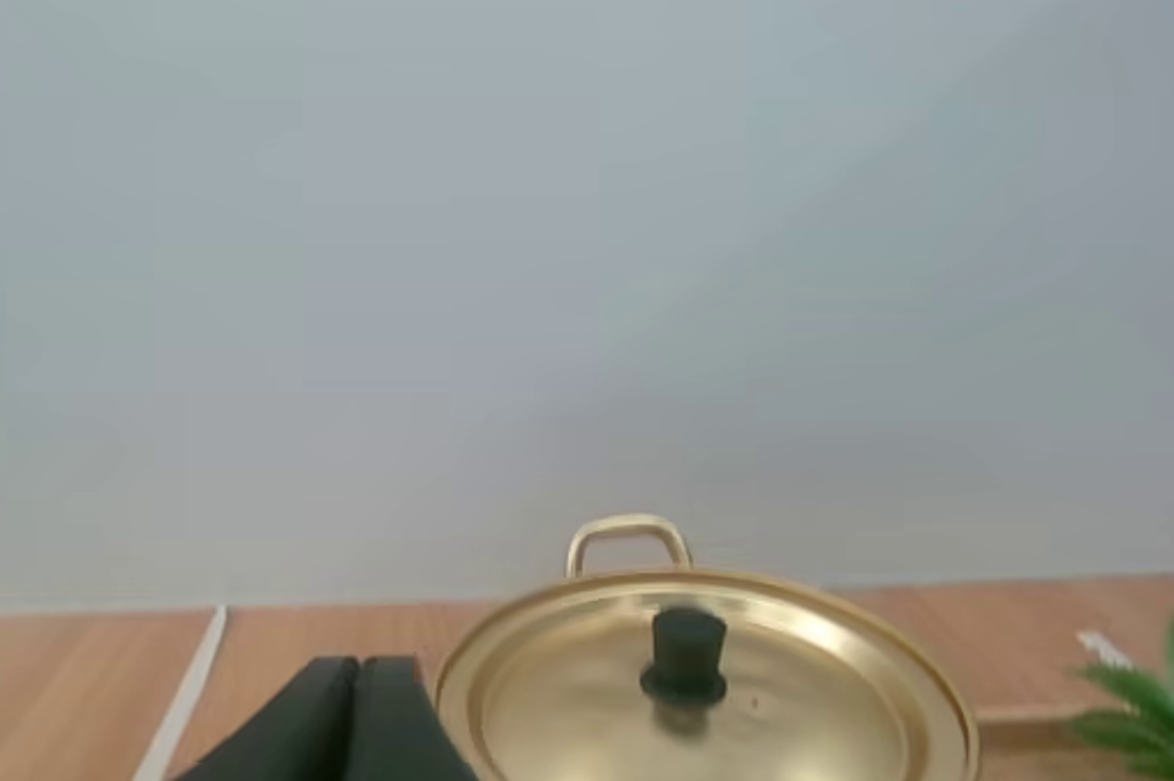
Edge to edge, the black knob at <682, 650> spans 0.021 m.
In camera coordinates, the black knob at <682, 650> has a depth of 0.285 m.
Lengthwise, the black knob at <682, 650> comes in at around 0.031 m.
